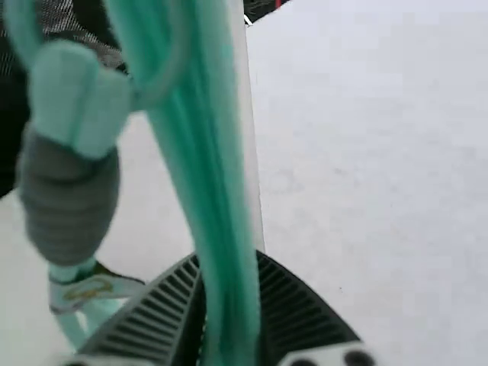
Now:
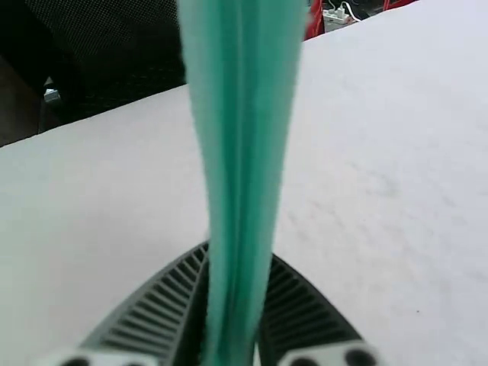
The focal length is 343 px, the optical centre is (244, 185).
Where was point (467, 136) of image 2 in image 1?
[351, 130]
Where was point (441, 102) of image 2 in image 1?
[325, 106]
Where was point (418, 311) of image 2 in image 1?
[344, 302]
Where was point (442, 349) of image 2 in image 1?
[371, 332]
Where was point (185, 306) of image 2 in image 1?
on the gripper
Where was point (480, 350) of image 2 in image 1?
[404, 322]
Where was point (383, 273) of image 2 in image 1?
[307, 277]
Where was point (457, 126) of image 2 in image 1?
[342, 124]
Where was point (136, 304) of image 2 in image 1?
on the gripper
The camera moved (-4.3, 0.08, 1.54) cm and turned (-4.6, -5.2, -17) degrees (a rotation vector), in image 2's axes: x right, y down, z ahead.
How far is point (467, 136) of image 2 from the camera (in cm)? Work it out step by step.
Same point in image 1: (351, 130)
Lens distortion: small
Without the rotation = (351, 130) rotated by (4.6, 5.2, 17) degrees = (404, 140)
Disparity in x = 404 - 467 = -63 px
Pixels from centre = 404 - 244 = 160 px
Depth = (focal length × move right - pixels from centre × move ahead) / disparity = (343 × (-4.3) - 160 × 1.54) / (-63) = (-1474.9 - 246.4) / (-63) = -1721.3 / (-63) = 27.3 cm
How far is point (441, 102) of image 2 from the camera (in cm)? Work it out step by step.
Same point in image 1: (325, 106)
Lens distortion: small
Without the rotation = (325, 106) rotated by (4.6, 5.2, 17) degrees = (385, 107)
Disparity in x = 385 - 441 = -56 px
Pixels from centre = 385 - 244 = 141 px
Depth = (focal length × move right - pixels from centre × move ahead) / disparity = (343 × (-4.3) - 141 × 1.54) / (-56) = (-1474.9 - 217.14) / (-56) = -1692.04 / (-56) = 30.2 cm
